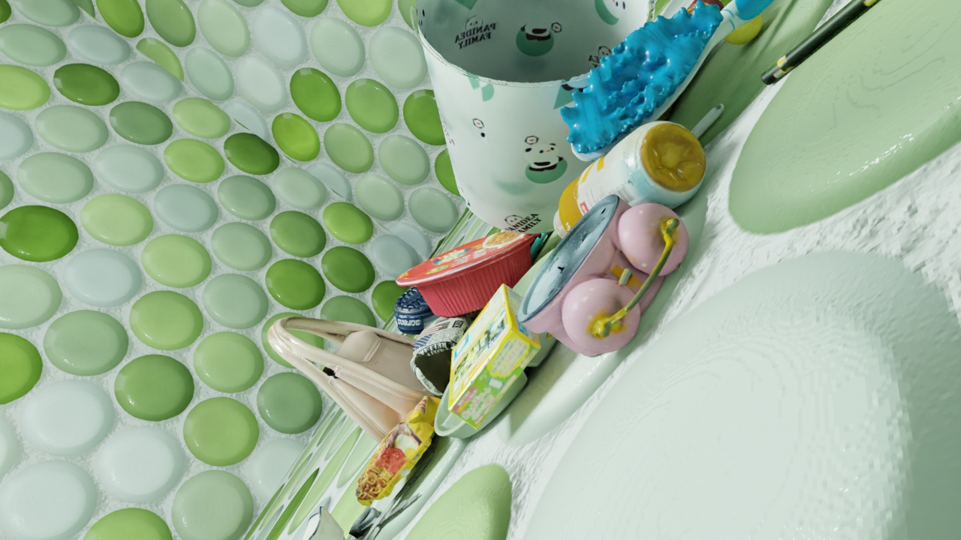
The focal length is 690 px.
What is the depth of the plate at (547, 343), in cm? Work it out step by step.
Opposite edges: (548, 255), (435, 426)
Real size ~ 20.7 cm
Size in pixels = sqrt((548 - 435)**2 + (426 - 255)**2) = 205 px
Distance from the camera = focal length * real size / size in pixels = 690 * 20.7 / 205 = 69.7 cm
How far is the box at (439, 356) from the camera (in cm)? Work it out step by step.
Opposite edges: (466, 315), (436, 396)
Real size ~ 10.6 cm
Size in pixels = sqrt((466 - 436)**2 + (396 - 315)**2) = 86 px
Distance from the camera = focal length * real size / size in pixels = 690 * 10.6 / 86 = 85.0 cm
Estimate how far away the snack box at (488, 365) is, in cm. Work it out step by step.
Opposite edges: (519, 304), (447, 399)
Real size ~ 10.4 cm
Size in pixels = sqrt((519 - 447)**2 + (399 - 304)**2) = 119 px
Distance from the camera = focal length * real size / size in pixels = 690 * 10.4 / 119 = 60.3 cm
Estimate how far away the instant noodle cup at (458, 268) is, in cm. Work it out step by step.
Opposite edges: (405, 287), (534, 234)
Real size ~ 17.5 cm
Size in pixels = sqrt((534 - 405)**2 + (287 - 234)**2) = 139 px
Distance from the camera = focal length * real size / size in pixels = 690 * 17.5 / 139 = 86.9 cm
